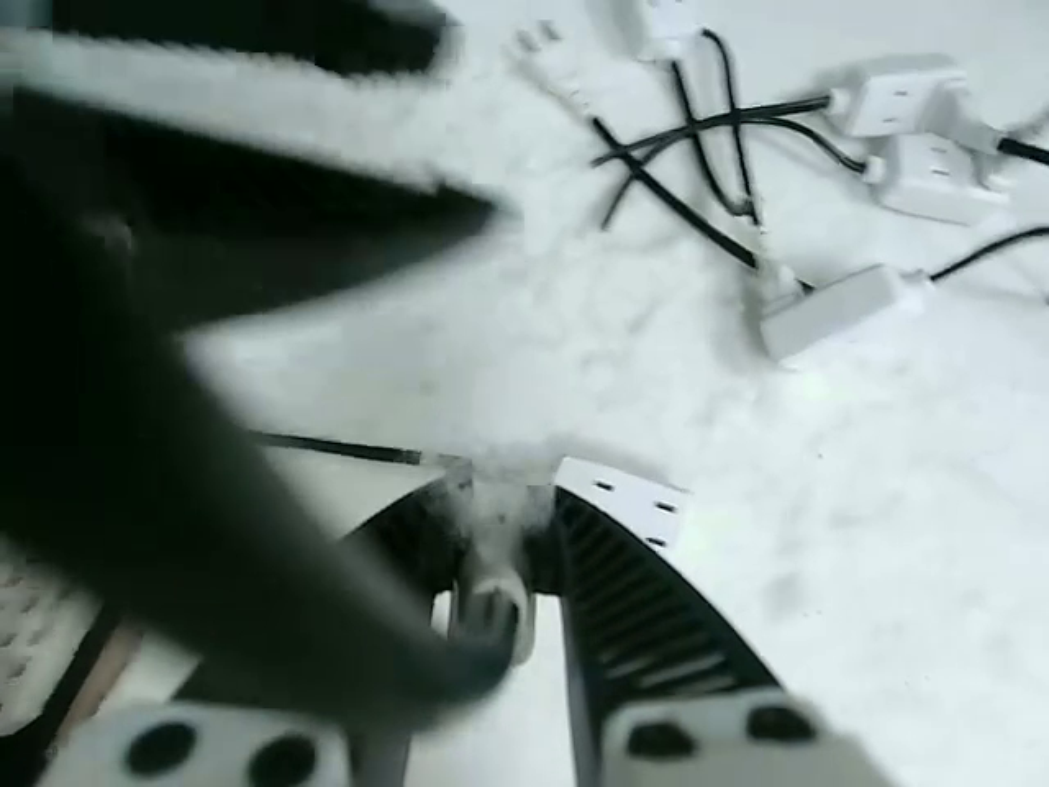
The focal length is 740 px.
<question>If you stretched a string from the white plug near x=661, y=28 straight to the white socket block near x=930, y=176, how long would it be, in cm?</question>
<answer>About 13.0 cm.</answer>
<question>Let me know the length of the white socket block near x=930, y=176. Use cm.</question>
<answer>About 4.9 cm.</answer>
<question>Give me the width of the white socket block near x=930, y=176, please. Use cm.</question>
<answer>About 3.1 cm.</answer>
